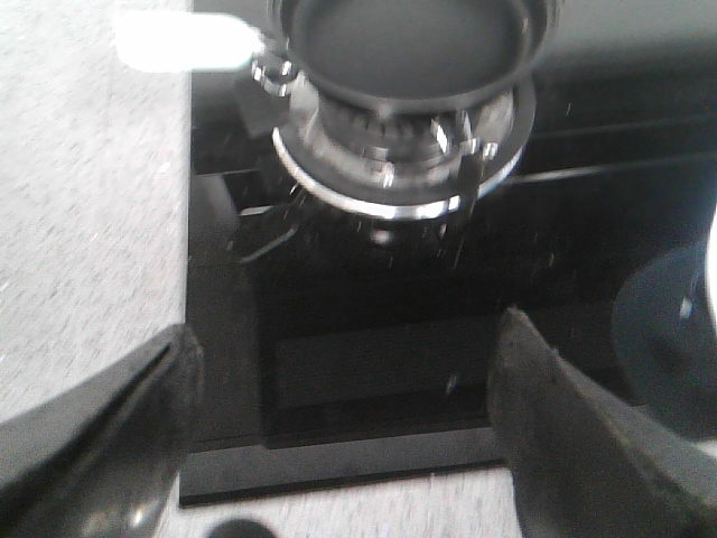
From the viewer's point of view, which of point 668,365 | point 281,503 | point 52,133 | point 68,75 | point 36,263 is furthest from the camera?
point 68,75

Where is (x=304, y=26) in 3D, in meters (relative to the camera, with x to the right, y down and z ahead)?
(-0.033, -0.129, 0.327)

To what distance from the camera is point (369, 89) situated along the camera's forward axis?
0.996 feet

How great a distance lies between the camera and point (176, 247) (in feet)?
1.140

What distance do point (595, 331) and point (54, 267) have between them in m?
0.325

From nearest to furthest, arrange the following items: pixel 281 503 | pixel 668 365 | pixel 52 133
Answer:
pixel 281 503 < pixel 668 365 < pixel 52 133

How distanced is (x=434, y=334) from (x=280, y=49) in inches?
7.08

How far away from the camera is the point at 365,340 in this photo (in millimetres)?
312

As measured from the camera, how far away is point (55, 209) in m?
0.364

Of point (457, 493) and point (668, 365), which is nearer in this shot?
point (457, 493)

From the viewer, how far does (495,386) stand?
11.3 centimetres

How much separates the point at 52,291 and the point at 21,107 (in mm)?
161

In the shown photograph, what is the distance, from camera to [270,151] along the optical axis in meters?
0.379

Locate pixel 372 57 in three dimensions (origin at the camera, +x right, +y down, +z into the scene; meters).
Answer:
(0.008, -0.107, 0.316)

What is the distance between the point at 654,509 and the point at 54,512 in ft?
0.233

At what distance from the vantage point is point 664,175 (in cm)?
35.5

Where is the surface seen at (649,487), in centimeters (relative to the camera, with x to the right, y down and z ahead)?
(3.5, 2.9, 6.7)

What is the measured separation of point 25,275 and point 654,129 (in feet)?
1.367

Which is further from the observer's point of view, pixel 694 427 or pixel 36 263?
pixel 36 263

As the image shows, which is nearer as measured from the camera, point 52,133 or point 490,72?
point 490,72

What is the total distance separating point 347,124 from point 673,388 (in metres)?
0.235

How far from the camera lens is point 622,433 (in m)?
0.074

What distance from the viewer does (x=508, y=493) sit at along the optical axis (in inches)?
10.91
